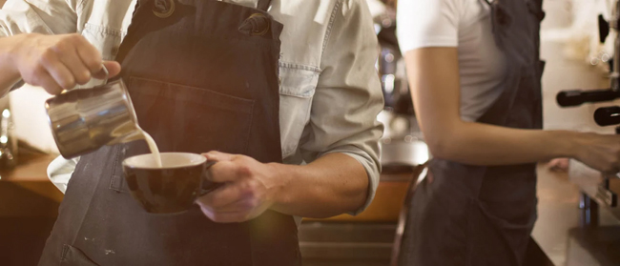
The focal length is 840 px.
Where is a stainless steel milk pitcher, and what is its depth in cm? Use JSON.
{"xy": [92, 118], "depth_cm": 107.3}
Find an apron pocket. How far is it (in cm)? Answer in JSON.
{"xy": [192, 116], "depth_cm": 121.4}
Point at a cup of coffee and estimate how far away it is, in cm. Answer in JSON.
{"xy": [167, 180], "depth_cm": 103.4}
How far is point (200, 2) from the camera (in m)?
1.219
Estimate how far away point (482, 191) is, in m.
1.555
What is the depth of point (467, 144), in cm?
151.4
